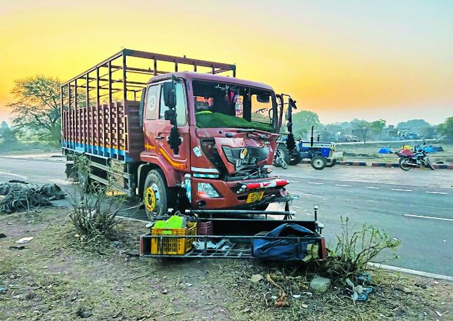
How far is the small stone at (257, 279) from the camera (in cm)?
359.8
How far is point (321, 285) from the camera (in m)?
3.38
